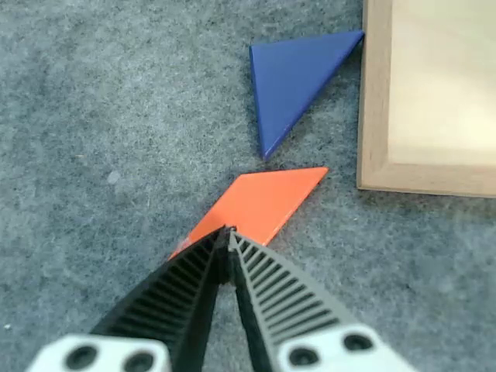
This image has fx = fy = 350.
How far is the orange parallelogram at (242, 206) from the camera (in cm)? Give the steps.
Physical size ≈ 2.5 cm
Edge pixels: (224, 191), (275, 234)
Size in pixels = √((275 - 224)² + (234 - 191)²) = 67 px
Distance from the camera = focal length · physical size / size in pixels = 350 · 2.5 / 67 = 13.1 cm
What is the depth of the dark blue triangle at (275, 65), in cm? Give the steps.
Physical size ≈ 3.4 cm
Edge pixels: (251, 46), (315, 97)
Size in pixels = √((315 - 251)² + (97 - 46)²) = 82 px
Distance from the camera = focal length · physical size / size in pixels = 350 · 3.4 / 82 = 14.5 cm
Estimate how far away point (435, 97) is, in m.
0.138
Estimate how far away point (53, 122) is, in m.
0.156
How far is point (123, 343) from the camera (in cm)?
7.3
